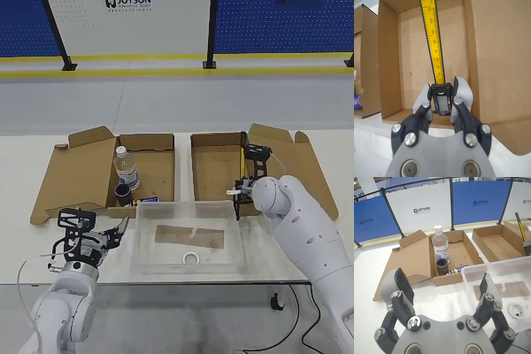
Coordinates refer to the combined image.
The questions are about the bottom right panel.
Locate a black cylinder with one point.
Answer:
[442, 266]

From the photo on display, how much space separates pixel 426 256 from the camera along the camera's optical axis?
37.7cm

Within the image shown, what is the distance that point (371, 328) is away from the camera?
25.6cm

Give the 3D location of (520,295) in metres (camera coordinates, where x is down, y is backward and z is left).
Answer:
(0.112, -0.276, -0.296)

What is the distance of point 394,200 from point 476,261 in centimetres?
240.0

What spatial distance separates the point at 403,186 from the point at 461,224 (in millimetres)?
1646

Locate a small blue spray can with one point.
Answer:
[457,270]

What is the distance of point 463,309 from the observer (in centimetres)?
27.1

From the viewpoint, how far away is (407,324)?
0.06 m

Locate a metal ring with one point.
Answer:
(515, 310)

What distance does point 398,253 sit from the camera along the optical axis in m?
0.50

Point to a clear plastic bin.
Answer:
(507, 284)

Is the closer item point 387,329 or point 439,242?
point 387,329

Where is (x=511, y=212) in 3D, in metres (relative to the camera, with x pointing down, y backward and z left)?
(-1.553, -2.173, -1.993)

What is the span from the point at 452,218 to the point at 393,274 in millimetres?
2498

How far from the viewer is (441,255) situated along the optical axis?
0.35 m

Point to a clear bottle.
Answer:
[440, 245]

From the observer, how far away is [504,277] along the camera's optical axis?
334 millimetres

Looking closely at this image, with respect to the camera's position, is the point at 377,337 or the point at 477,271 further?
the point at 477,271

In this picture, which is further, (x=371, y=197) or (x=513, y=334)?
(x=371, y=197)

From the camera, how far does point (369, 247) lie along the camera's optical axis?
2.28 m

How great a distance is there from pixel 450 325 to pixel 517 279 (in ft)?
1.35
